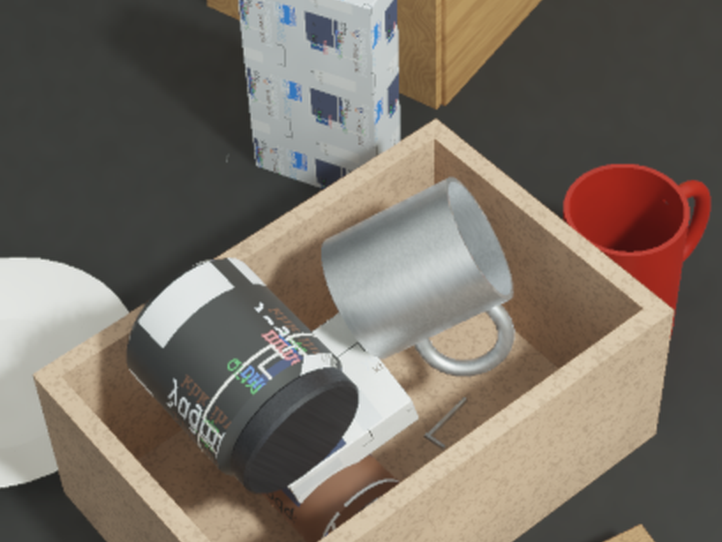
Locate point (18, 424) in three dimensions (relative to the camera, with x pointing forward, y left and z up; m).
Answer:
(1.170, 0.214, -0.096)

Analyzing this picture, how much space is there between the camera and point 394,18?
1.187m

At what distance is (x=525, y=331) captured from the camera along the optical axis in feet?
3.925

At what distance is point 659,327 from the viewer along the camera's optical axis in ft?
3.499

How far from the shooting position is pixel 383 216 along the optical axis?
106.3 centimetres

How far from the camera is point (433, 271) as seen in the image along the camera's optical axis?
1.036m

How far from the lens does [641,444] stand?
1.153 m

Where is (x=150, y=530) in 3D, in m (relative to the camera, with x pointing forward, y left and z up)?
(1.017, 0.114, -0.140)

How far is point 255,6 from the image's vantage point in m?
1.188

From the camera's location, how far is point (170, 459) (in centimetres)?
115.2

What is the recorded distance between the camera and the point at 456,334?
1207 millimetres
